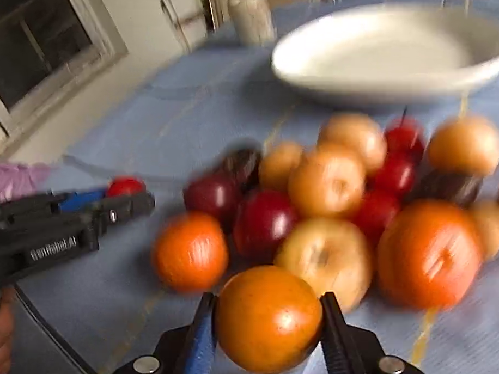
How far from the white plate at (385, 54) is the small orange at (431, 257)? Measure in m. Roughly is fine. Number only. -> 0.30
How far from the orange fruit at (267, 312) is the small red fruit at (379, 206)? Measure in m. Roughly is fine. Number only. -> 0.10
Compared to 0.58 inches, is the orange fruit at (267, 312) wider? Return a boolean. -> True
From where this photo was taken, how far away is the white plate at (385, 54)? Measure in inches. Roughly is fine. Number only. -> 13
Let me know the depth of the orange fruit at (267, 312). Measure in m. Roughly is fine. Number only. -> 0.10
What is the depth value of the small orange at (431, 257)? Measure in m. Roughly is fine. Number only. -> 0.13
